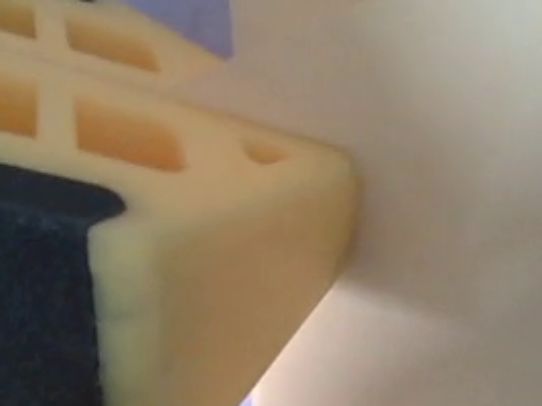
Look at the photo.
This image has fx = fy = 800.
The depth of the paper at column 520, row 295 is 8.1 cm.
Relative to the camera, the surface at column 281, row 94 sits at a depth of 9.8 cm.
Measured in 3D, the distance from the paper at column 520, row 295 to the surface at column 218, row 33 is 4.9 cm.
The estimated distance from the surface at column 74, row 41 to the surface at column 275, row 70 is 2.5 cm.
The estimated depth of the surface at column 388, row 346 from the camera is 9.2 cm.
